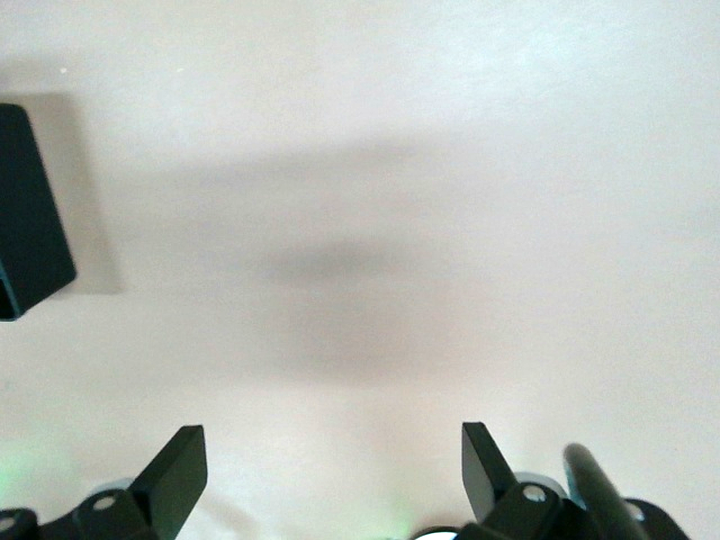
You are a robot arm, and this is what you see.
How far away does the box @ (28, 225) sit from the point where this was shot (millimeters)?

507 mm.

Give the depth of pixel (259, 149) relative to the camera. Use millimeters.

483 mm.

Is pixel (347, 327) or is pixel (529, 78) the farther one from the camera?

Pixel (347, 327).

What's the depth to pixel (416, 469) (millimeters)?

615 mm.

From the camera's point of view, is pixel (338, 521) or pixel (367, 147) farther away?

Pixel (338, 521).

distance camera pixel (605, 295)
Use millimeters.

479 mm.

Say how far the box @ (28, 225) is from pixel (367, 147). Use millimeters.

408 mm.

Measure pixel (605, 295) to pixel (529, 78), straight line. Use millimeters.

247 mm.

